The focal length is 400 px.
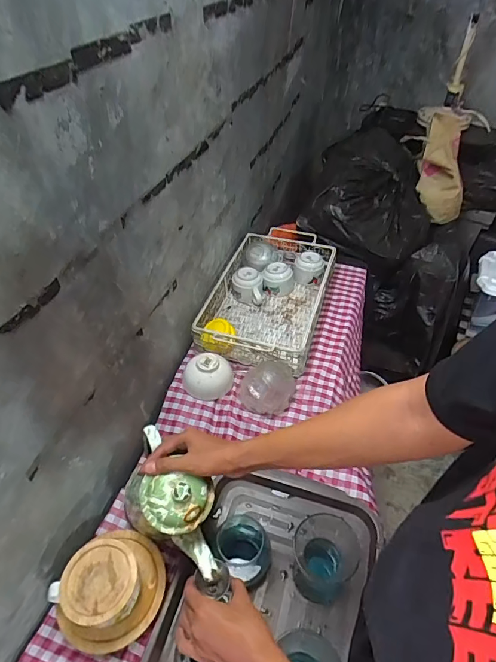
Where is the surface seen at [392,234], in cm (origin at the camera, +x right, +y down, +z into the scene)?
(43.6, -29.0, 119.9)

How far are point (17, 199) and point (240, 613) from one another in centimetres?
52.6

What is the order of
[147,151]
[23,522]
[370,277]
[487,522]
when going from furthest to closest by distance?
[370,277] > [147,151] > [23,522] > [487,522]

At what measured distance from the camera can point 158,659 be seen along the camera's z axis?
56.7 centimetres

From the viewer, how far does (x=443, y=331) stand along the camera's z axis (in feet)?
4.065

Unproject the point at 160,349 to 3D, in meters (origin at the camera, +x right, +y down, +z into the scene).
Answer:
(-0.182, 0.038, 0.824)

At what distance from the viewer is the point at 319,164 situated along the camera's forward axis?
1.814 metres

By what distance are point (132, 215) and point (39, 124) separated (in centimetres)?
20.8

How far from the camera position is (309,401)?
0.832 metres

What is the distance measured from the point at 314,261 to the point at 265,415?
18.72 inches

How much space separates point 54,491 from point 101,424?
118 millimetres

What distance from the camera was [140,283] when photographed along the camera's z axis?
68.2 cm

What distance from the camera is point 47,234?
17.91 inches

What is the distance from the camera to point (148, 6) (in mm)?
521

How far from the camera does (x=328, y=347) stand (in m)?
0.934

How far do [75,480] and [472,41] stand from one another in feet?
6.863

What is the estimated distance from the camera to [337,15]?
4.195 ft

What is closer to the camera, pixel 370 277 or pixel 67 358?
pixel 67 358

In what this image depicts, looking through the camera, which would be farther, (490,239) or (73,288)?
(490,239)

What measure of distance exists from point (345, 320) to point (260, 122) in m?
0.610

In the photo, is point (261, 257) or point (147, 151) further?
point (261, 257)

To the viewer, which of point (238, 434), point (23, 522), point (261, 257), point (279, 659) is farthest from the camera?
point (261, 257)

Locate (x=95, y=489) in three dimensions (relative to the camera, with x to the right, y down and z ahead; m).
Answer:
(-0.260, 0.270, 0.679)
